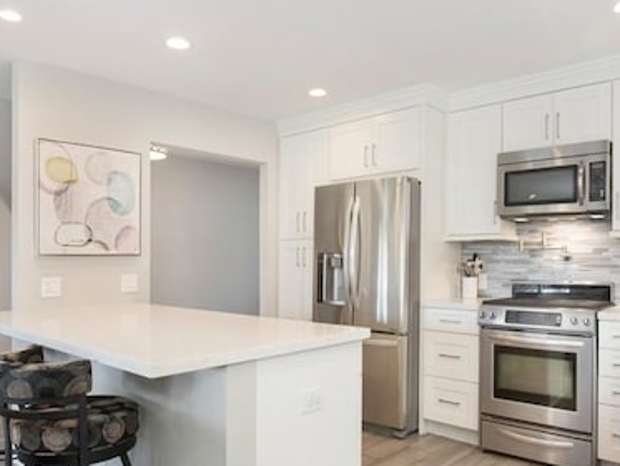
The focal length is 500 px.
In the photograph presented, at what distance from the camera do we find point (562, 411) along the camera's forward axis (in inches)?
113

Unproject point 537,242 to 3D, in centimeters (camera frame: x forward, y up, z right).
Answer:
(361, -7, 170)

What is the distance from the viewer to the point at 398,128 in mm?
3810

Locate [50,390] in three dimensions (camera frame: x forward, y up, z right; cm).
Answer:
(171, -52, -85)

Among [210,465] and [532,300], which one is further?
[532,300]

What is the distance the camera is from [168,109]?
4018 millimetres

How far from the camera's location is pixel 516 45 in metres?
2.89

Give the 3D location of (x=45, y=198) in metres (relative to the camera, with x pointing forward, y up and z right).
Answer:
(3.35, 0.21, -1.68)

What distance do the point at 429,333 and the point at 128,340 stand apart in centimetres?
231

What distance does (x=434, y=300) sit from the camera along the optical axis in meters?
3.64

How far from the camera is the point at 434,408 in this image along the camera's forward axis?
139 inches

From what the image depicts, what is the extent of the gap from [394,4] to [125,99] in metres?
2.19

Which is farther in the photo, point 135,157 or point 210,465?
point 135,157

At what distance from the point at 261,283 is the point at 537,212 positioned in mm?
2538

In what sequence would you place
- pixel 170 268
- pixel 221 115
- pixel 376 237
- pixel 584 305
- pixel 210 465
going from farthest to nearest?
pixel 170 268
pixel 221 115
pixel 376 237
pixel 584 305
pixel 210 465

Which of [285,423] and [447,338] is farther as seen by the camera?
[447,338]

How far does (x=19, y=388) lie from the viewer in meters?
1.72

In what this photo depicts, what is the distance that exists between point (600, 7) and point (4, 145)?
4.51 meters

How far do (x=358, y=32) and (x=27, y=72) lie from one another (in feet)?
7.00

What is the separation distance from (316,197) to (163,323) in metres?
2.03

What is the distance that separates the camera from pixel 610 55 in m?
2.98

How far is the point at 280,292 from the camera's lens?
463cm

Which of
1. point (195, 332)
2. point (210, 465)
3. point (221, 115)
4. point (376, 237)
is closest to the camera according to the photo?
point (210, 465)
